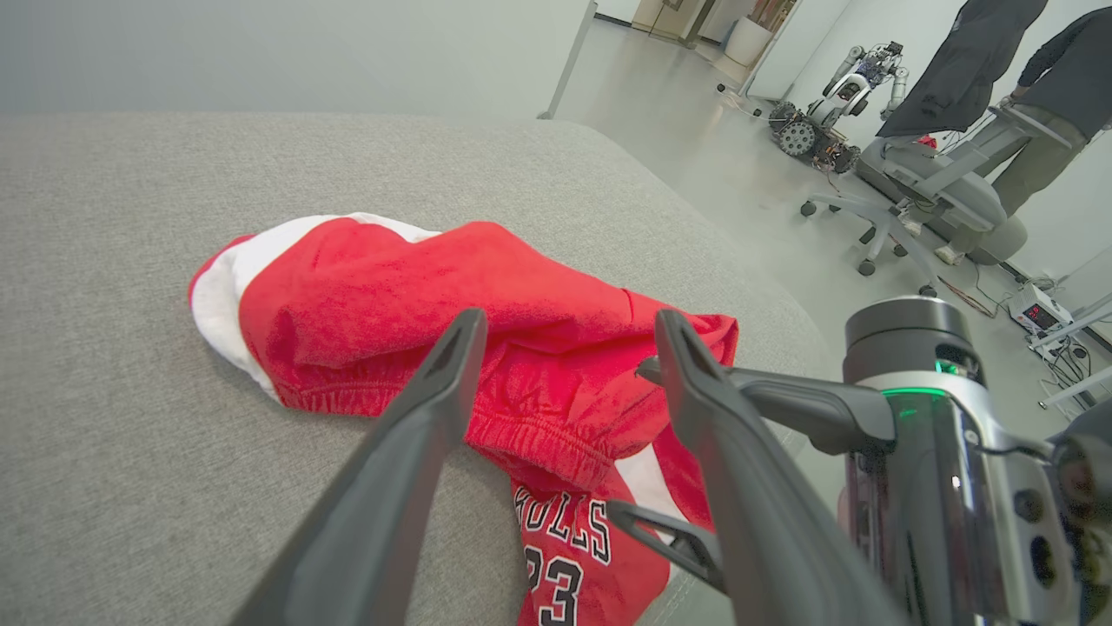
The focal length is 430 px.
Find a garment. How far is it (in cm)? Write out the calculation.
Location: (948, 101)
Opposite edges: (937, 51), (991, 87)
Size in pixels = sqrt((991 - 937)**2 + (87 - 51)**2) = 65 px
Physical size ~ 18.8 cm
Distance = focal length * physical size / size in pixels = 430 * 18.8 / 65 = 124.4 cm
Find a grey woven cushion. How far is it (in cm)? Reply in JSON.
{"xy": [168, 472], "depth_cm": 15.4}
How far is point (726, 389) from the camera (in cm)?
7.6
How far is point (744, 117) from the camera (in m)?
2.613
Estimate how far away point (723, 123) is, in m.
2.360
